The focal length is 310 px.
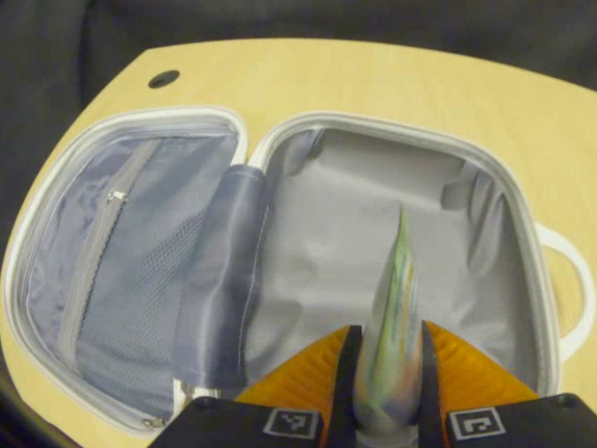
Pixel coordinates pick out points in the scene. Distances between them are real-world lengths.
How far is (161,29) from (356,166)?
892mm

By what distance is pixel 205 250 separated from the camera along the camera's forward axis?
19.1 centimetres

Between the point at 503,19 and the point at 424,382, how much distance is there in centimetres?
85.8

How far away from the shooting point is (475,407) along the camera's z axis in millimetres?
63

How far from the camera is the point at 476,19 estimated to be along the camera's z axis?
49.9 centimetres

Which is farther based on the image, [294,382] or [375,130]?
[375,130]

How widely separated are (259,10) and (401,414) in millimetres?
887

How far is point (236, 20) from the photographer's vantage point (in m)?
0.657

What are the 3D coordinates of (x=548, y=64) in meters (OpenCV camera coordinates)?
(0.654, -0.508, 0.526)

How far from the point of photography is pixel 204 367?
14.3cm

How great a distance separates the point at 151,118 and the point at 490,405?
381 mm

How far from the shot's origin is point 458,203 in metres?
0.245

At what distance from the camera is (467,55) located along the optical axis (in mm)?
601

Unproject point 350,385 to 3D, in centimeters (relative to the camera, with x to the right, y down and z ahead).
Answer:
(1.3, 6.1, 8.8)

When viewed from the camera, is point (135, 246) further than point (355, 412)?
Yes

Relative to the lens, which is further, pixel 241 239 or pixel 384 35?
pixel 384 35

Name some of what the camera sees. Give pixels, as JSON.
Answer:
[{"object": "worktop", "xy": [448, 87]}, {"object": "green tube", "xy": [394, 317]}]

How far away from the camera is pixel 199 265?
185 mm
